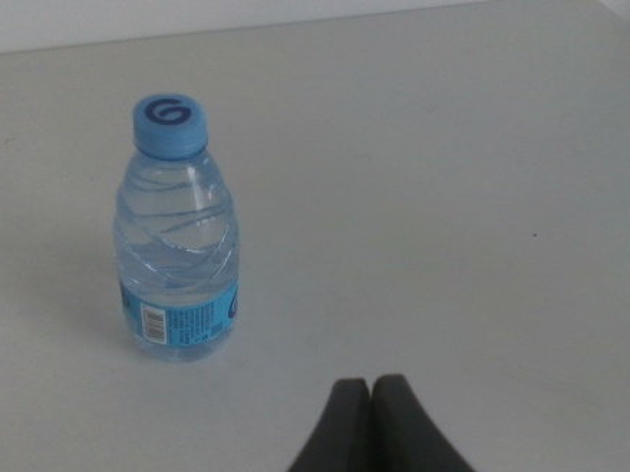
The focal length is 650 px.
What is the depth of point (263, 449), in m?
0.36
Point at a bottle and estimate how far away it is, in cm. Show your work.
Position in the image: (174, 228)
Edges: (113, 231), (236, 223)
Span in pixels = sqrt((236 - 113)^2 + (231 - 223)^2) = 123 px
Actual span: about 6.0 cm
Depth = focal length * actual span / span in pixels = 650 * 6.0 / 123 = 31.7 cm
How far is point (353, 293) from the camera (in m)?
0.44
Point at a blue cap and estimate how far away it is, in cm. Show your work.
Position in the image: (171, 122)
Edges: (134, 126), (205, 126)
Span in pixels = 205 - 134 = 71 px
Actual span: about 2.9 cm
Depth = focal length * actual span / span in pixels = 650 * 2.9 / 71 = 26.5 cm
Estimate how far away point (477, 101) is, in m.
0.63
